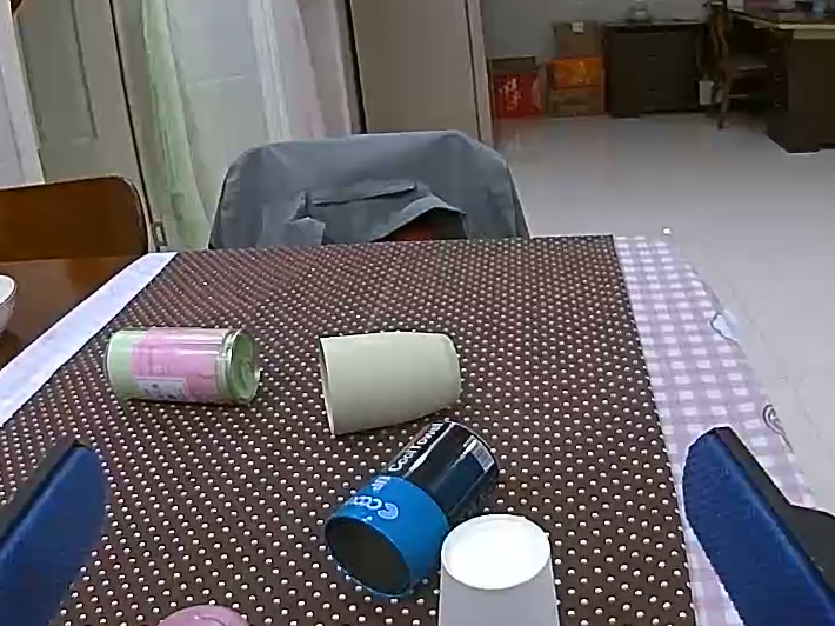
When adding a border on one side to centre the pink-green can at (182, 366), which side is left without a border, left or right? right
Were this image turned on its side counterclockwise, would the cream cup at (388, 381) be shown above or below the pink-green can at (182, 366)? above
In a coordinate system for this image where y increases upward, would the white paper cup at (498, 623) get a lower y value than the pink-green can at (182, 366)? yes
If y grows downward from the top of the photo, does the white paper cup at (498, 623) have a bigger y than the cream cup at (388, 381)? yes
Of the white paper cup at (498, 623) and the cream cup at (388, 381), is the cream cup at (388, 381) the one that isn't nearer the camera? yes
Would it be correct to say the pink-green can at (182, 366) sits farther from the lens than the blue can at (409, 507)? yes
